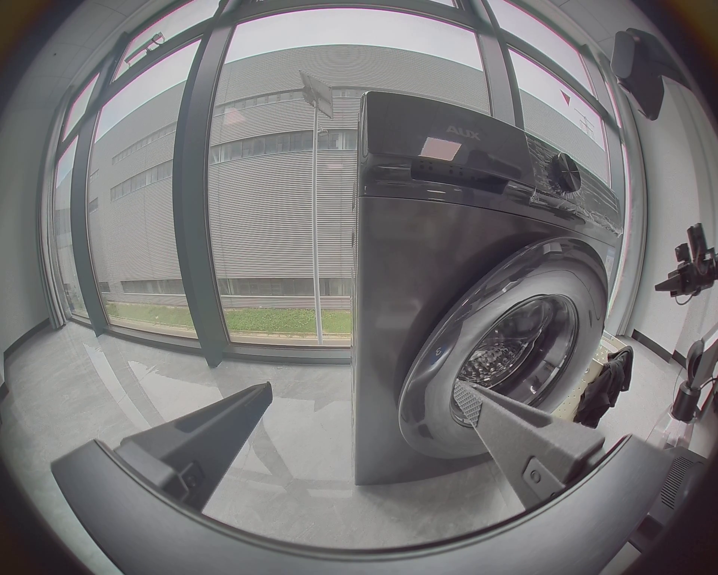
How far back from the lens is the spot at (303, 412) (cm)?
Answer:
The spot at (303, 412) lies at roughly 67.1 centimetres from the camera.
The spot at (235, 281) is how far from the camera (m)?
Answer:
The spot at (235, 281) is at a depth of 0.870 metres.
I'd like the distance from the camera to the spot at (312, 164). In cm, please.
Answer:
The depth of the spot at (312, 164) is 72.6 centimetres.
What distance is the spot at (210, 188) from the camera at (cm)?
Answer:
The estimated depth of the spot at (210, 188) from the camera is 71.7 centimetres.
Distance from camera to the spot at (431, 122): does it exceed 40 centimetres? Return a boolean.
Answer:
false
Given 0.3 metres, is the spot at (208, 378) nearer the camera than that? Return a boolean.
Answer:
false
